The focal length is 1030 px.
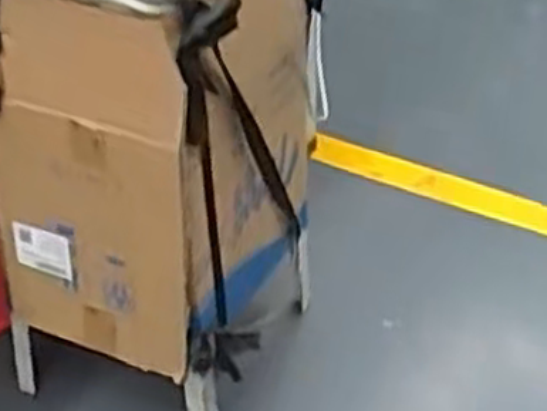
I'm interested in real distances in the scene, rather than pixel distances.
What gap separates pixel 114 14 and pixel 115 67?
0.174ft

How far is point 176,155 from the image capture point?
1.032 metres

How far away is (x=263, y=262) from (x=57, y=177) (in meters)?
0.331

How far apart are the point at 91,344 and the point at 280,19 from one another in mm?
431

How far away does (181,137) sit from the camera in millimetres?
1024

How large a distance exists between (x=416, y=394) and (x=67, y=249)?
0.517 meters

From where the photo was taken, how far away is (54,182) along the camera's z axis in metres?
1.123

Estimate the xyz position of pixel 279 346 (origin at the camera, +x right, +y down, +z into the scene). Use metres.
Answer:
(0.008, 0.201, 1.477)

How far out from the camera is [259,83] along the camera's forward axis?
1.186 meters

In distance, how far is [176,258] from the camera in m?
1.111

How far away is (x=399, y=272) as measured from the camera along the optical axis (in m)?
1.820

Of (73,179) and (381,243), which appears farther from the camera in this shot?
(381,243)

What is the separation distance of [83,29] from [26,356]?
49.1 centimetres

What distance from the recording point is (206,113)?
42.03 inches

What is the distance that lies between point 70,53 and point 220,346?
1.273 ft

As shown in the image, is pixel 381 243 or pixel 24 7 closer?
pixel 24 7

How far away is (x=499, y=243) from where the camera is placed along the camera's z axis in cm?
172.5

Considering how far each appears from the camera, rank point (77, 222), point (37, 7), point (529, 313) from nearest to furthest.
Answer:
point (37, 7) → point (77, 222) → point (529, 313)

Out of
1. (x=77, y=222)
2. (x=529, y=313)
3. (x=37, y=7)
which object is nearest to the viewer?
(x=37, y=7)

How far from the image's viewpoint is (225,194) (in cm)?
115.5

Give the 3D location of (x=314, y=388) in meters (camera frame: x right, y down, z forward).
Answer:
(0.057, 0.252, 1.416)

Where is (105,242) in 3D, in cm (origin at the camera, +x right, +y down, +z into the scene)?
(-18.0, 4.0, 113.1)

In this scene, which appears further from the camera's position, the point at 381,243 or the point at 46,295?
the point at 381,243
